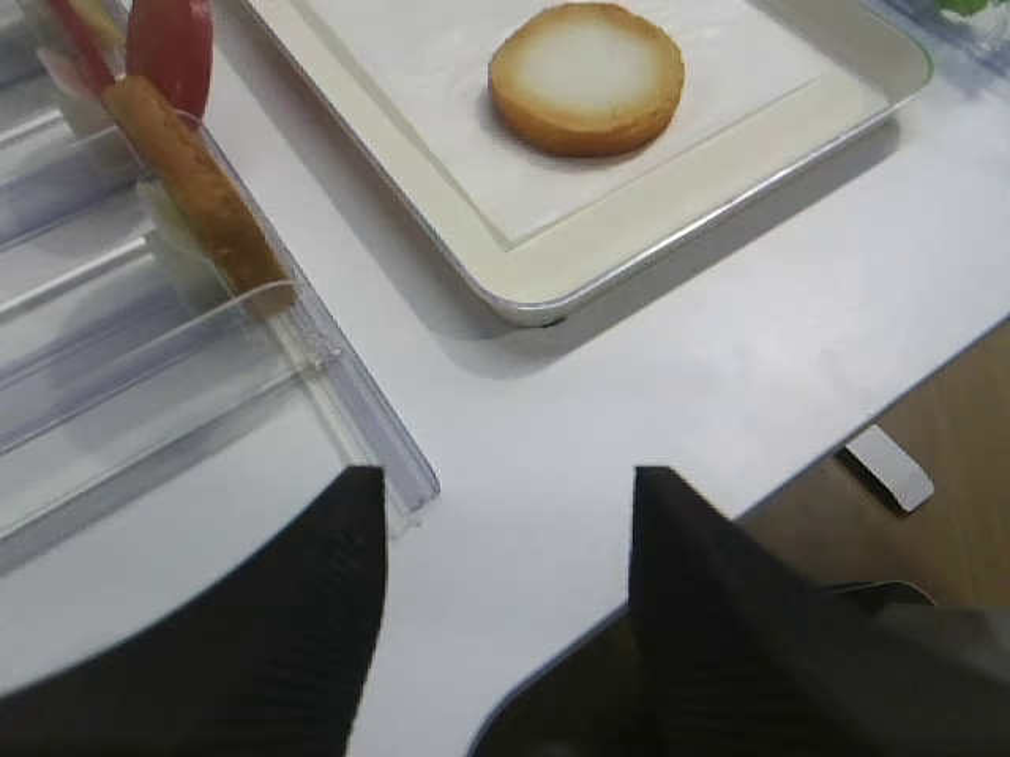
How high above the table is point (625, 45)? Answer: about 17 mm
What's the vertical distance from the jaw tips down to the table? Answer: about 160 mm
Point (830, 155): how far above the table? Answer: about 0 mm
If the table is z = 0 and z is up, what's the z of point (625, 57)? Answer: about 18 mm
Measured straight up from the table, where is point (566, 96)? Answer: about 18 mm
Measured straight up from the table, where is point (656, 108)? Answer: about 18 mm
